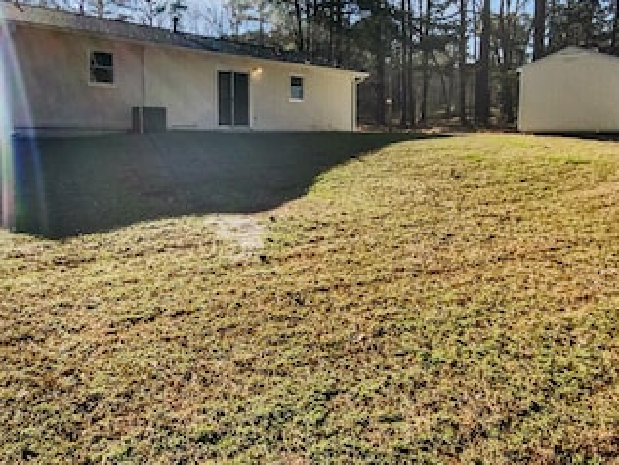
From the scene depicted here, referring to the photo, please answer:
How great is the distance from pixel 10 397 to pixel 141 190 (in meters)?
4.19

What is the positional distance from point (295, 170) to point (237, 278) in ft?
13.6

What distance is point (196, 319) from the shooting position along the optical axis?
3153mm

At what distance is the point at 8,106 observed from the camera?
9.93 meters

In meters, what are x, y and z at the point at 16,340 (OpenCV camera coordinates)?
(-1.69, 0.61, 2.85)

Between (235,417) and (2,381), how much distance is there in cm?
120

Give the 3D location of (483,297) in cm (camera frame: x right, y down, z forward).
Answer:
(110, 40, 346)

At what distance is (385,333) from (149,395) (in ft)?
4.44

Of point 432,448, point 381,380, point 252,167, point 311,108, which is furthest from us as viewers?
point 311,108

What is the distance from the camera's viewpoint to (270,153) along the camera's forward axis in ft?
31.1

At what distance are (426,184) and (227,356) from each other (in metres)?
4.28

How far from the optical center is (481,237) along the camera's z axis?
4.56 m

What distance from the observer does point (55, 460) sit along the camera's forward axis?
6.74 feet

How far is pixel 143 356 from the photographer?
9.05ft

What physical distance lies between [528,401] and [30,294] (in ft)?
10.1

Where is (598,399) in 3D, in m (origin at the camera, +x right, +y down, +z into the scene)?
(1.30, 0.74, 2.54)

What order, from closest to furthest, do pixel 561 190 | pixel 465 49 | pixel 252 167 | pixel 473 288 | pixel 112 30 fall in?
pixel 473 288
pixel 561 190
pixel 252 167
pixel 112 30
pixel 465 49

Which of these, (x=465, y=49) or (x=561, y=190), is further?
(x=465, y=49)

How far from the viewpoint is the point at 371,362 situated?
278 cm

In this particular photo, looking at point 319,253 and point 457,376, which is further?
point 319,253

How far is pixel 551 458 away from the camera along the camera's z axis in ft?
7.23

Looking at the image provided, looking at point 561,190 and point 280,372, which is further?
point 561,190

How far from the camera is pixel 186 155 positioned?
8794 millimetres
